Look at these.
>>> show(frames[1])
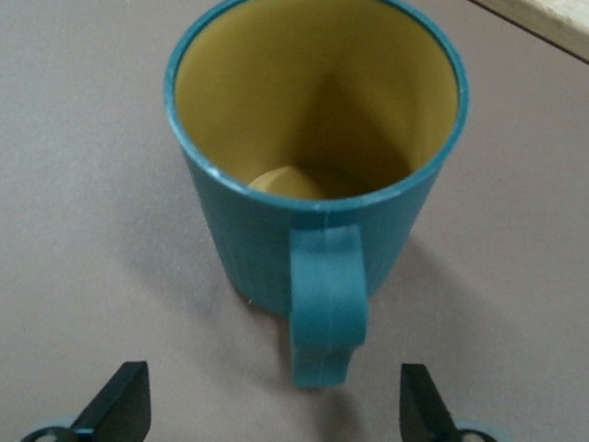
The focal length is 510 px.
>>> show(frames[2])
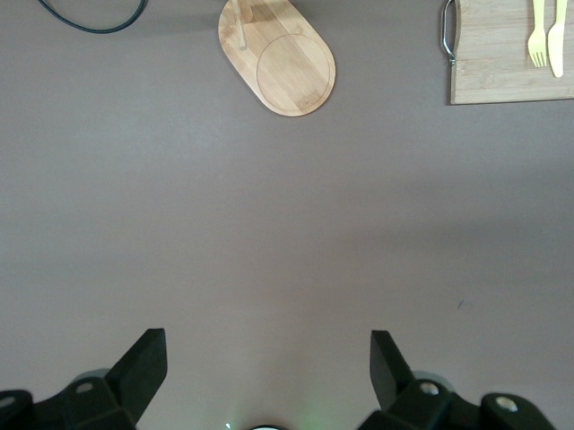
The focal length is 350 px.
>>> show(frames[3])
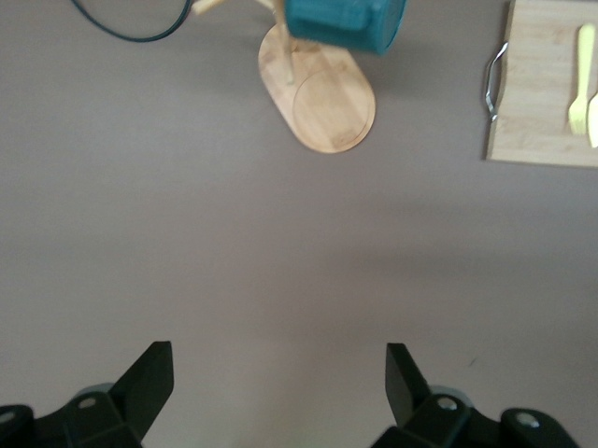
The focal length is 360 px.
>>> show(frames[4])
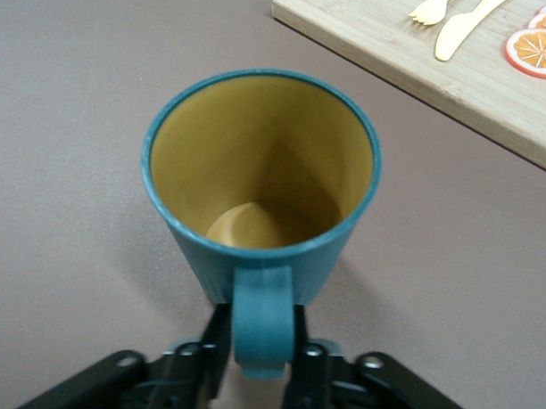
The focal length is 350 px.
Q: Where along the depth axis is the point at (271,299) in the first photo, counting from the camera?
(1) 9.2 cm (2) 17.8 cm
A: (2)
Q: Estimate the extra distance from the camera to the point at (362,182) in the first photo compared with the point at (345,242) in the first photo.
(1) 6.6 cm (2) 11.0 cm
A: (2)
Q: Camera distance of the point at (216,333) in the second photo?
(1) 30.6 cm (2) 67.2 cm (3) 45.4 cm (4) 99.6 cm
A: (2)
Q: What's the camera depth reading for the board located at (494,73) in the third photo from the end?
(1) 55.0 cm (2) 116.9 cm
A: (1)
